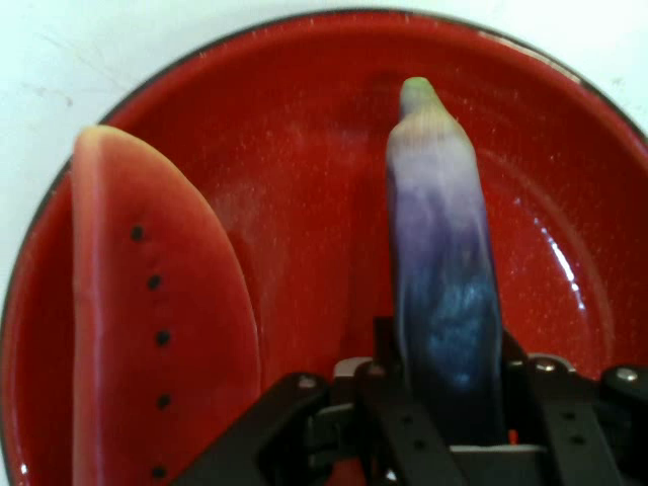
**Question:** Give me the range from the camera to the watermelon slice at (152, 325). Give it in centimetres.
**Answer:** Approx. 17.2 cm.

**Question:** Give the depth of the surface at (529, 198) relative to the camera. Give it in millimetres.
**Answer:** Approx. 232 mm.

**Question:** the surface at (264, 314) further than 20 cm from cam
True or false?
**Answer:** True.

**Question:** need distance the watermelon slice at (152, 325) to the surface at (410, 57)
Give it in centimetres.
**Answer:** Approx. 12.8 cm.

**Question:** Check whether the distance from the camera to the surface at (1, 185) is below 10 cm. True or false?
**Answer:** False.

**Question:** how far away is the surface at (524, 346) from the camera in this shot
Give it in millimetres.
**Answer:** Approx. 229 mm.

